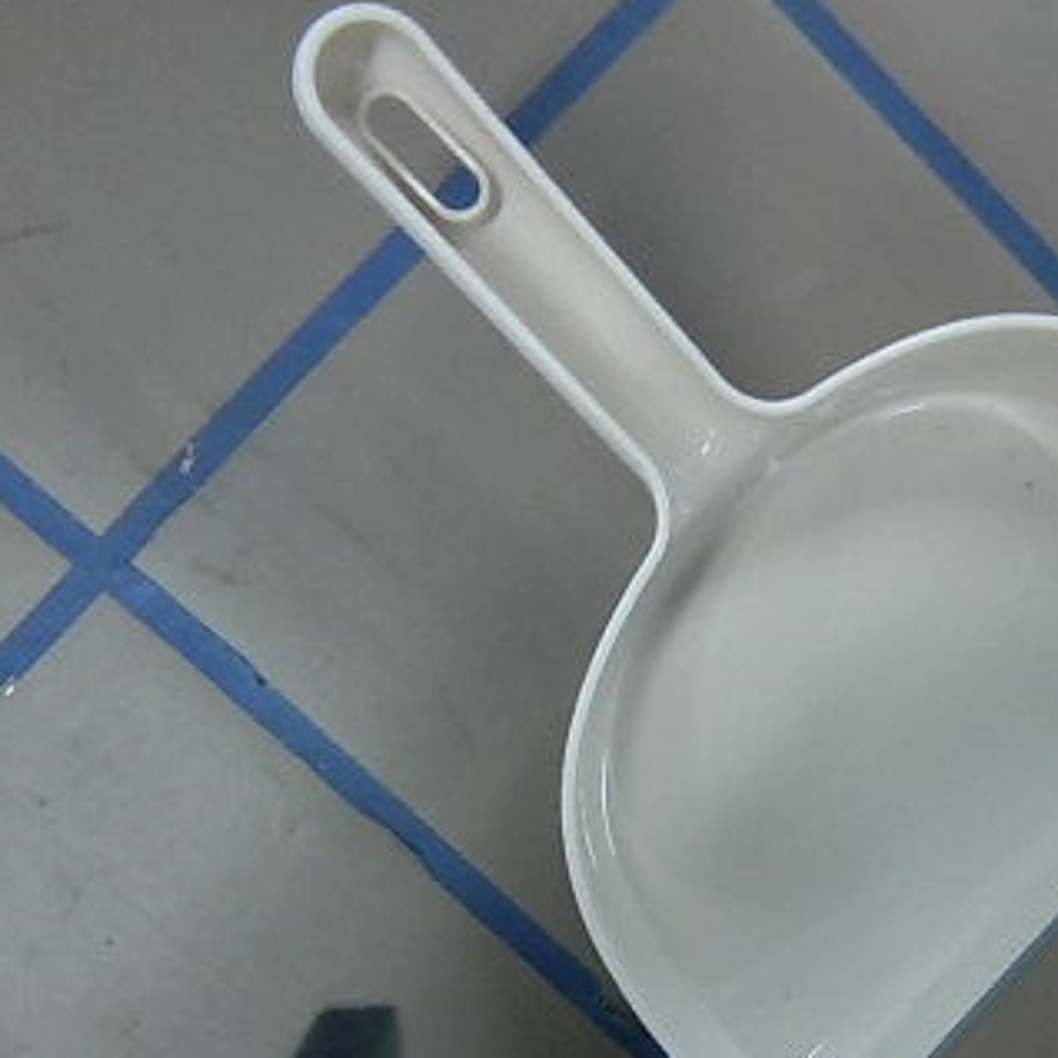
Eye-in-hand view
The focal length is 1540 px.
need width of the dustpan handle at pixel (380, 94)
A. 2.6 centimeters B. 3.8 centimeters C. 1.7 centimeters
B.

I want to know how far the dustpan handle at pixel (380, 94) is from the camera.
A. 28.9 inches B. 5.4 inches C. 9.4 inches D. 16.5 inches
D.

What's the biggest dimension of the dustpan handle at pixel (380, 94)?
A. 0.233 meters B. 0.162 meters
B.

